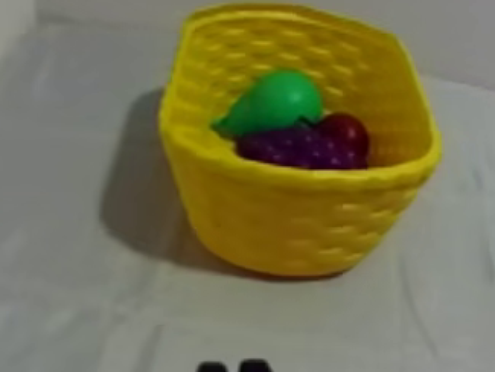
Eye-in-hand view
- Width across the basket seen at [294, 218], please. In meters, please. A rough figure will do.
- 0.18 m
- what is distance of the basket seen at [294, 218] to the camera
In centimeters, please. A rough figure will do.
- 36 cm
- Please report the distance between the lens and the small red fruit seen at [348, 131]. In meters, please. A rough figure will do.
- 0.47 m
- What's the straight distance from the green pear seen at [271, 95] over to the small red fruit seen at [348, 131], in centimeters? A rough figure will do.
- 7 cm
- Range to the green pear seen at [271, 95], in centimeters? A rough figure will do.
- 49 cm
